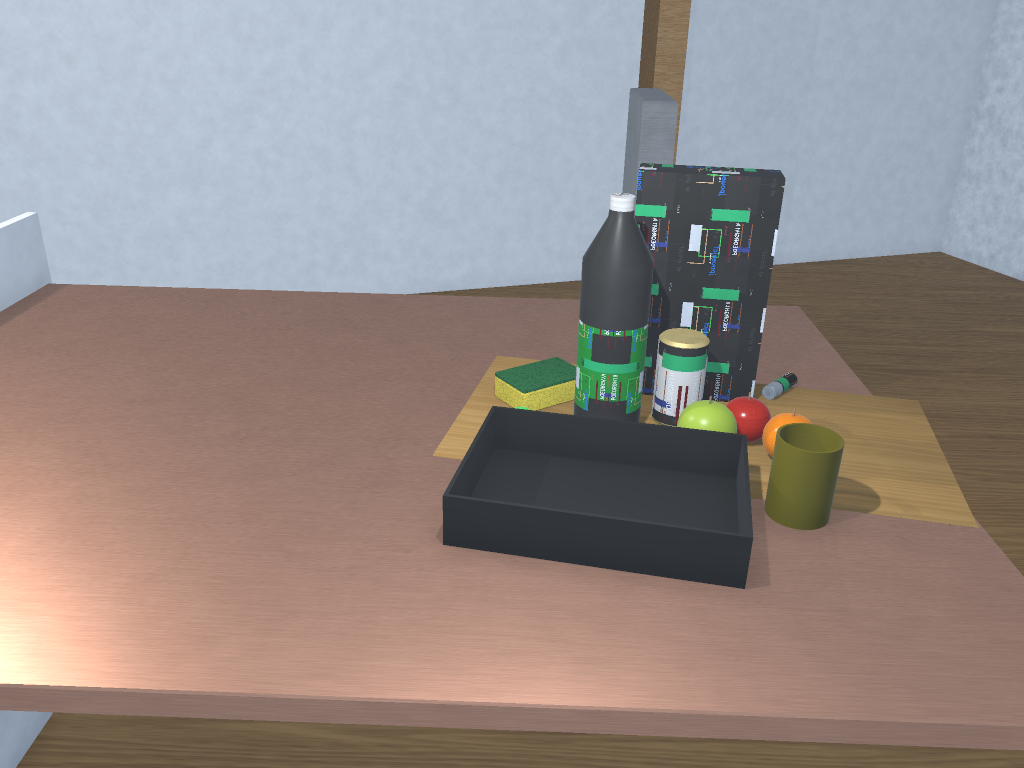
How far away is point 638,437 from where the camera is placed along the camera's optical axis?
1.05m

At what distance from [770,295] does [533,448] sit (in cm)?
348.7

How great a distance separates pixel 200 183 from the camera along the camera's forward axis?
369.9 cm

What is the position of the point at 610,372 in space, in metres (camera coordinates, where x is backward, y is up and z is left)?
(-1.082, 0.014, -0.123)

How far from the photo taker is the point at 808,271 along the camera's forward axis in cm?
469.2

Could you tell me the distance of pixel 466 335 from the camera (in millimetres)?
1465

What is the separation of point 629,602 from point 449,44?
3.44m

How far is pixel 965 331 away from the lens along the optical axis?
12.739 ft

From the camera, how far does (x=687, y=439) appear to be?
103.5 cm

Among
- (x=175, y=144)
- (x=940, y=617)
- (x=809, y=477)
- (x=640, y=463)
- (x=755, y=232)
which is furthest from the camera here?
(x=175, y=144)

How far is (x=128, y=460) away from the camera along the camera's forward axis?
1055 millimetres

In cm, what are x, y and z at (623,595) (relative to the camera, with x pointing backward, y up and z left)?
(-83.8, -20.5, -10.8)

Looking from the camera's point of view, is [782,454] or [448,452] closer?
[782,454]

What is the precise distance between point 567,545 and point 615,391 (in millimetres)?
277

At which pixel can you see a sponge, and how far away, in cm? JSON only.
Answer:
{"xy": [537, 384], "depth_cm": 119.4}

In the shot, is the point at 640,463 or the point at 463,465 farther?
the point at 640,463

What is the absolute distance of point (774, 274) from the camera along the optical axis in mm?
4627

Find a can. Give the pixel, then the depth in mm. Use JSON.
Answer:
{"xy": [679, 373], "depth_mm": 1129}

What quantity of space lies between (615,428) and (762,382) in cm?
37.0
